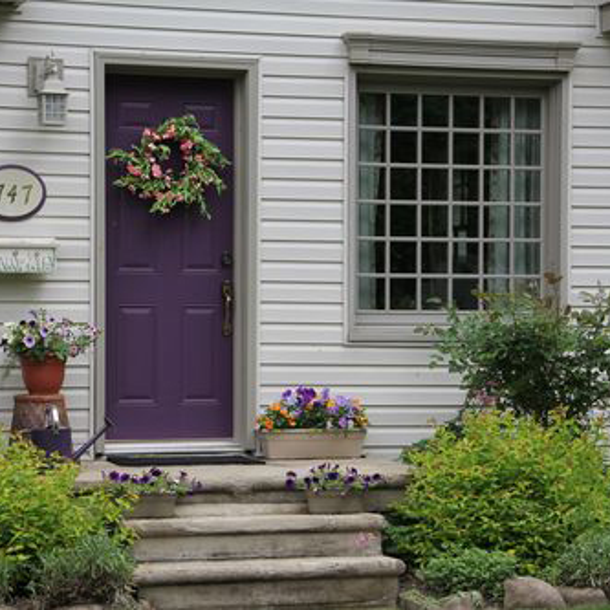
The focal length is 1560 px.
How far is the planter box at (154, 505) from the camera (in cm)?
821.1
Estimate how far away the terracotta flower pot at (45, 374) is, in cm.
894.5
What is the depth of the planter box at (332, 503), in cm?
845.3
